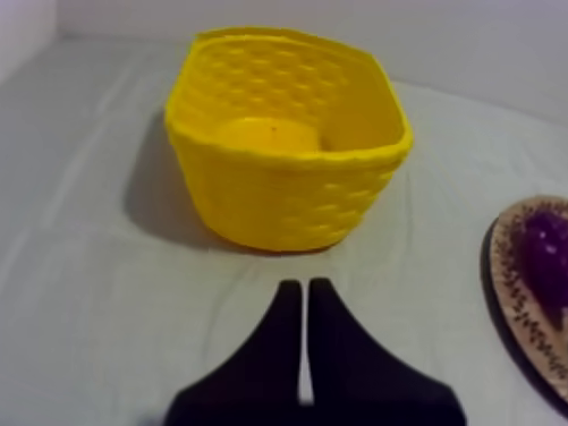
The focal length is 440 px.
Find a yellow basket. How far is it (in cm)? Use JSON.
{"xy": [289, 129], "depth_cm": 49.8}
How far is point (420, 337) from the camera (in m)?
0.333
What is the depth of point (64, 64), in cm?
58.8
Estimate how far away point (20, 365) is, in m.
0.262
